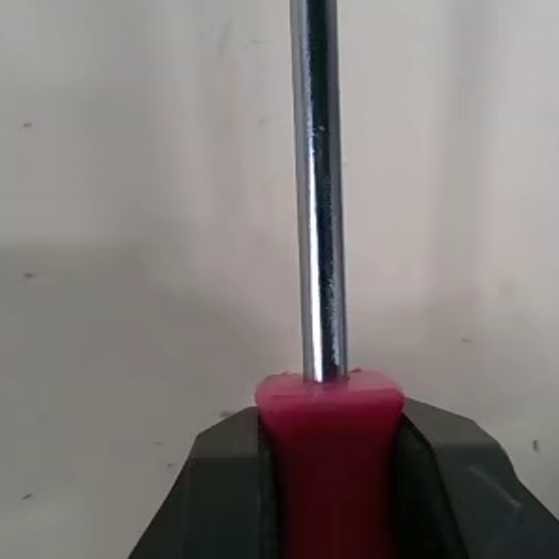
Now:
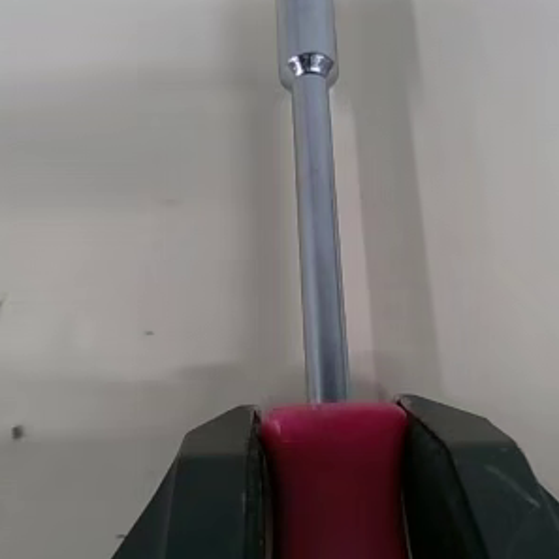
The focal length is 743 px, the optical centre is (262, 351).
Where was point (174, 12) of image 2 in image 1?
out of view
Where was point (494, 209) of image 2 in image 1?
[410, 134]
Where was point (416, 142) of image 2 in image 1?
[341, 56]
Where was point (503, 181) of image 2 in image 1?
[420, 104]
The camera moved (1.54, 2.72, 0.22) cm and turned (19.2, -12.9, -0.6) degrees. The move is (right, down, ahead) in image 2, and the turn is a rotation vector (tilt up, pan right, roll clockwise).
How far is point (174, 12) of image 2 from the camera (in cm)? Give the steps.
Match in image 1: out of view, so can't triangulate
Depth by eye: about 12.7 cm
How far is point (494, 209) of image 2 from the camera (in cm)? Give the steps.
Match in image 1: (410, 134)
Lens distortion: small
Corrected for the turn = (410, 134) rotated by (-19.2, 12.9, 0.6) degrees = (588, 386)
Disparity in y = 386 - 209 = 177 px
Pixels from centre = 386 - 351 = 35 px
Depth = (focal length * move down - pixels from centre * move ahead) / disparity = (743 * 2.72 - 35 * 0.22) / 177 = (2020.96 - 7.7) / 177 = 2013.26 / 177 = 11.4 cm
